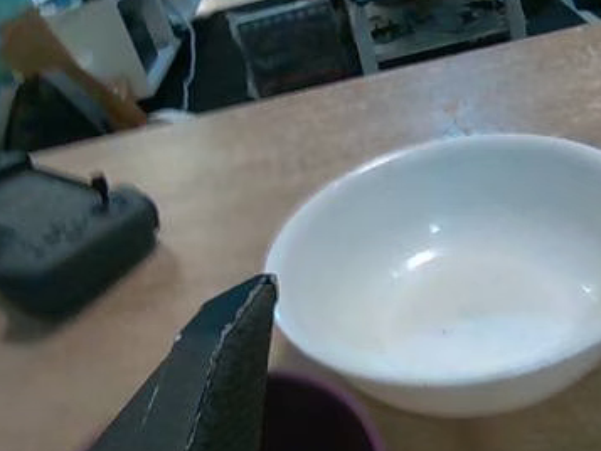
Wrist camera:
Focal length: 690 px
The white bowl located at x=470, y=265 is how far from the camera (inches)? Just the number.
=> 11.1
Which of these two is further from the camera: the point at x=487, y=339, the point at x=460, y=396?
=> point at x=487, y=339
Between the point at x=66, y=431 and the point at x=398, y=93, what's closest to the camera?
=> point at x=66, y=431
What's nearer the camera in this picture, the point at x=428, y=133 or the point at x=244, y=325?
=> point at x=244, y=325
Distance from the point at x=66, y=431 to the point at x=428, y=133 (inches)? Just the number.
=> 9.9
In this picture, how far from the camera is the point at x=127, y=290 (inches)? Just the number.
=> 14.3
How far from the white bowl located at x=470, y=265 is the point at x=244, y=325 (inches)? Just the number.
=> 8.1
